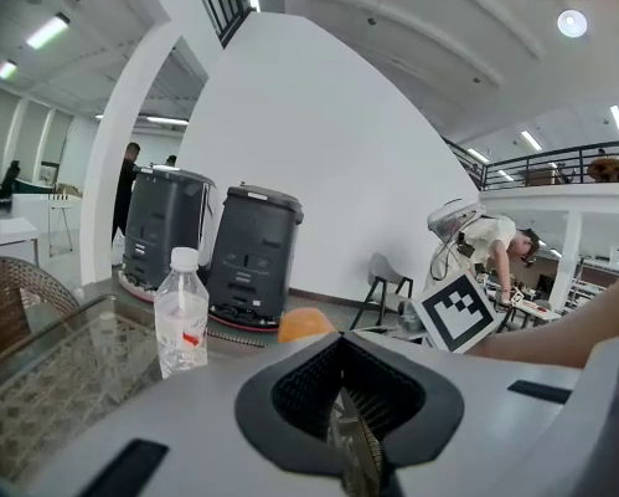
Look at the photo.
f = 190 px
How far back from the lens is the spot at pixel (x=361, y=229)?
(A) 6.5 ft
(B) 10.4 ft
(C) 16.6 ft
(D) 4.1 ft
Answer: A
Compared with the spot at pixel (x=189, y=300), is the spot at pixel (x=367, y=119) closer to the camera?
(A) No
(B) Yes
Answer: A
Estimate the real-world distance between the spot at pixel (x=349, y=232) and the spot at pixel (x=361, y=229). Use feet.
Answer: 0.5 ft
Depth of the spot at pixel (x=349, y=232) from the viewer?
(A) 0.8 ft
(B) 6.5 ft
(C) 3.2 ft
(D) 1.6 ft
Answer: B
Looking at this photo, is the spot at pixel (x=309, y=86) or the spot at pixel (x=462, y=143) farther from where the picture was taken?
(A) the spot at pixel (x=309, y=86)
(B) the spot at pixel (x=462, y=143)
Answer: B
